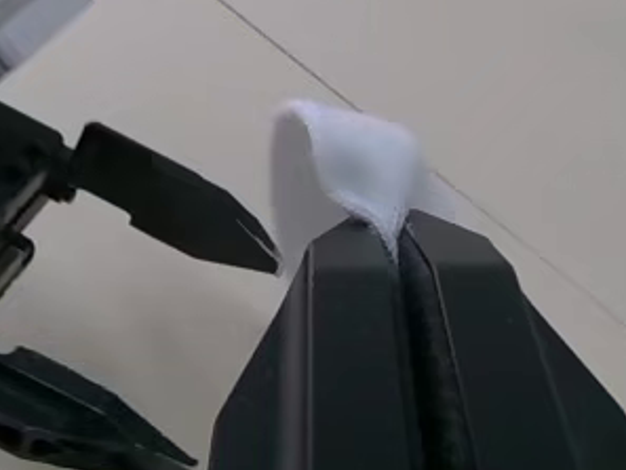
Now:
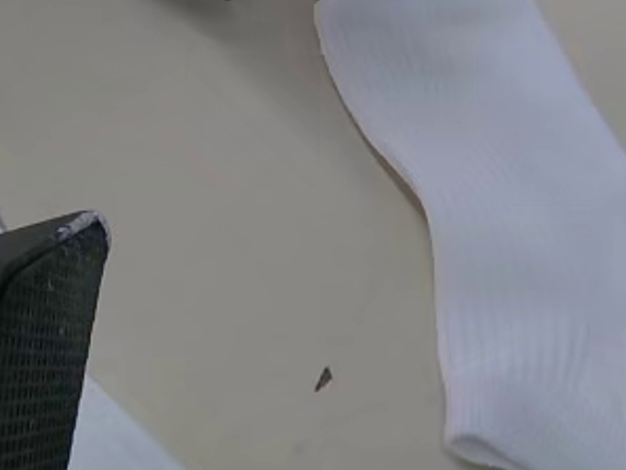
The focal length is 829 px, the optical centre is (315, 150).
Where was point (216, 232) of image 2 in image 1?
out of view
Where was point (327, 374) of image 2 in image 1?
out of view
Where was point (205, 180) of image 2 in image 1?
out of view
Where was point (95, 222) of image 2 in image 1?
on the gripper
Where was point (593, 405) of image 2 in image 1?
out of view
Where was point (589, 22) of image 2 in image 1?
out of view
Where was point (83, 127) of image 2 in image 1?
out of view
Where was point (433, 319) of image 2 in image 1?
out of view
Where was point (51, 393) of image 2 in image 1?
on the gripper
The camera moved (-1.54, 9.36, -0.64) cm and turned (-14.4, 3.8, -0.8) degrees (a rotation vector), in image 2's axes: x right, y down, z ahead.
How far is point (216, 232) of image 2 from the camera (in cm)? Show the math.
In image 1: out of view, so can't triangulate
Estimated depth ≈ 23.1 cm
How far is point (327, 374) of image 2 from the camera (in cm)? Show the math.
In image 1: out of view, so can't triangulate
Estimated depth ≈ 20.7 cm
